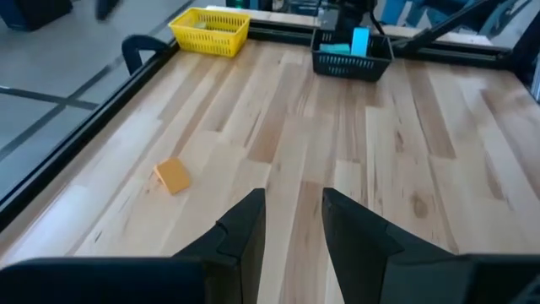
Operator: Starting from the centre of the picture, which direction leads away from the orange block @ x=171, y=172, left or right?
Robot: right
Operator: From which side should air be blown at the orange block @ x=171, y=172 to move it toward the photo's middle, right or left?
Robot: left
